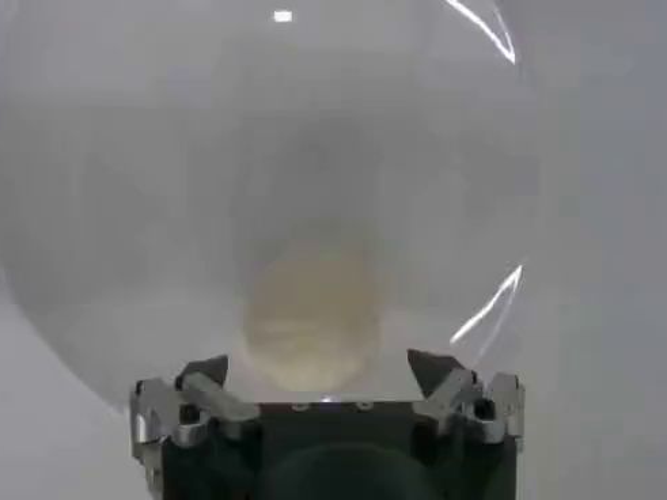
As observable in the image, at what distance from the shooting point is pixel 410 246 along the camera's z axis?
0.958 feet

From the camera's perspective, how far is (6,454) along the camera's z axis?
22.3cm

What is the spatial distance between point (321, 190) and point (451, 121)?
0.320 ft

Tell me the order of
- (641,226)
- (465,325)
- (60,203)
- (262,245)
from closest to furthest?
(60,203)
(262,245)
(465,325)
(641,226)

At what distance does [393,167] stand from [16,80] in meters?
0.213

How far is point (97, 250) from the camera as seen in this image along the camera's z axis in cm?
22.9

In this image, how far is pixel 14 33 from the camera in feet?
0.730

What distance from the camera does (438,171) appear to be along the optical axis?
0.296 meters

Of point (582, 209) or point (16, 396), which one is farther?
point (582, 209)

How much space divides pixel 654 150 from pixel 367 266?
0.861ft

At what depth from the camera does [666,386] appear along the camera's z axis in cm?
39.5

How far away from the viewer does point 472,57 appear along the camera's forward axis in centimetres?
29.4

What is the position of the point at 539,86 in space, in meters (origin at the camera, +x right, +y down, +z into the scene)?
(0.147, -0.117, 0.333)

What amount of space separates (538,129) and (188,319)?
275mm

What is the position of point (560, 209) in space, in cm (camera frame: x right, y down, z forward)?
(16.5, -2.9, 34.1)

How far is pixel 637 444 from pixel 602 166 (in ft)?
0.773

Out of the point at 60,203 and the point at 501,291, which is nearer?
the point at 60,203

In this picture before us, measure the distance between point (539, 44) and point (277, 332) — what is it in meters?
0.274

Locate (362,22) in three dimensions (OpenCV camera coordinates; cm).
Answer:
(1.7, -13.7, 27.6)

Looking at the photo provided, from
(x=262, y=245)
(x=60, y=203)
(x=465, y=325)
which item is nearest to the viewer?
(x=60, y=203)

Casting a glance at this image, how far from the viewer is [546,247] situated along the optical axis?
0.338 metres

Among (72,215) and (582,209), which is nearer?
(72,215)

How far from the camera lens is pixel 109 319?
228 mm
